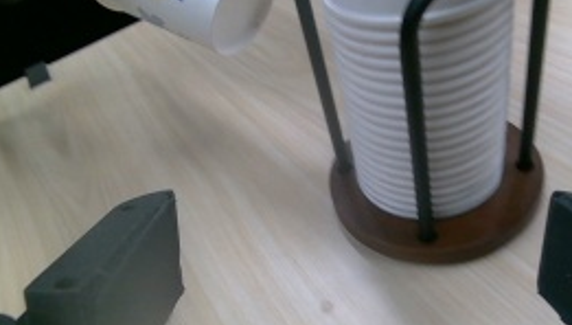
1. Which is nearer to the camera, would you say: the point at column 5, row 152 or the point at column 389, row 269? Reply in plain English.
That would be the point at column 389, row 269.
2. Which is nearer to the camera, would you say: the point at column 476, row 23 or the point at column 296, row 154? Reply in plain English.
That would be the point at column 476, row 23.
3. Which is nearer to the camera, would you say: the point at column 242, row 99 or the point at column 229, row 218? Reply in plain English.
That would be the point at column 229, row 218.
4. distance from camera to the point at column 435, row 238? Give it in m. Reply in plain English.
Around 0.206 m.
